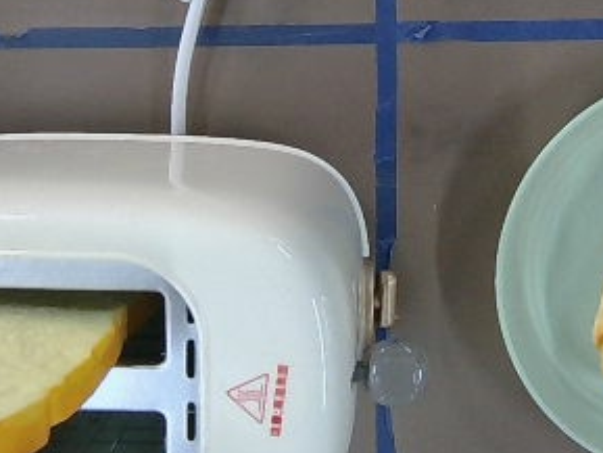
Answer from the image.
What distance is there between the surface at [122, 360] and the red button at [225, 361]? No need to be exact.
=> I'd need a view that shows the red button, and this one doesn't.
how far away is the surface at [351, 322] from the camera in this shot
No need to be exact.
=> About 14 inches
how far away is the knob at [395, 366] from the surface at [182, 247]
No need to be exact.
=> About 3 inches
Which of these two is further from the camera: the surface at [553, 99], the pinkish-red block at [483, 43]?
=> I don't see any pinkish-red block in this image.
